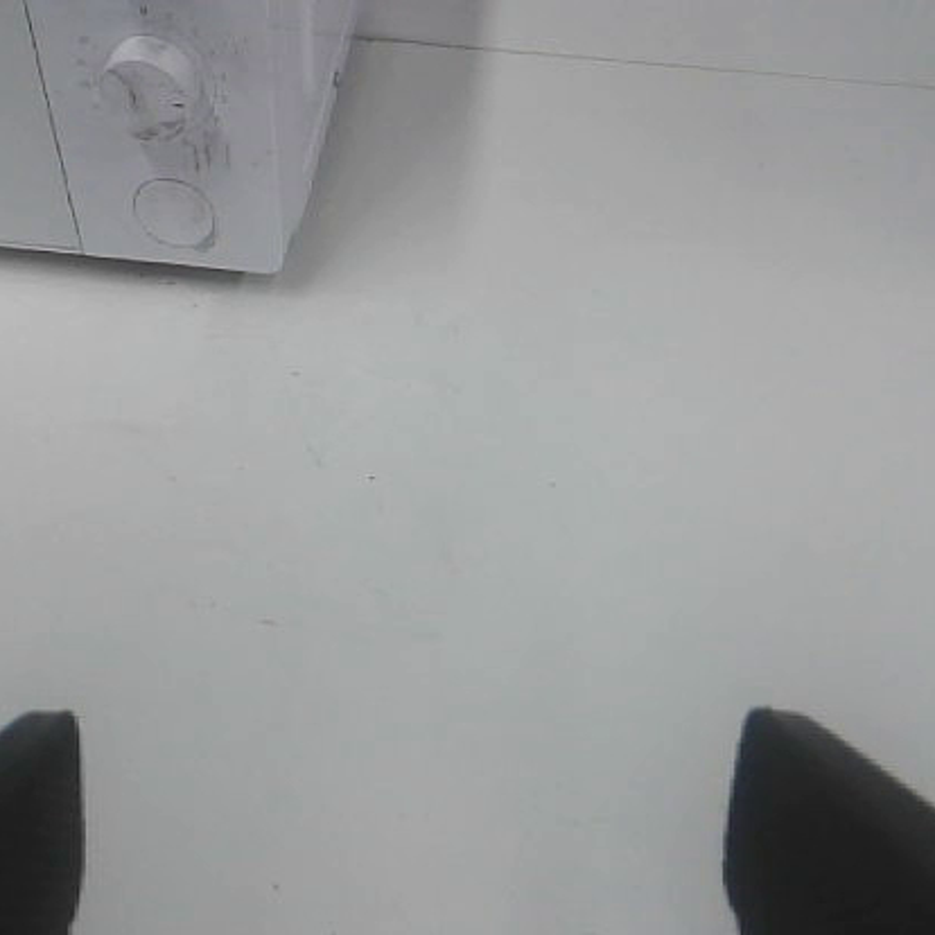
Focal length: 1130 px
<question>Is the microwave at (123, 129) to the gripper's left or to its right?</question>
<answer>left</answer>
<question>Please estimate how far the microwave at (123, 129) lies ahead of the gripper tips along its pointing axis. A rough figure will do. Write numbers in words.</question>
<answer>three hundred ninety-two millimetres</answer>
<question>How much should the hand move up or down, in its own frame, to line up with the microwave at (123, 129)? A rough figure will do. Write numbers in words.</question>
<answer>up forty-eight millimetres</answer>
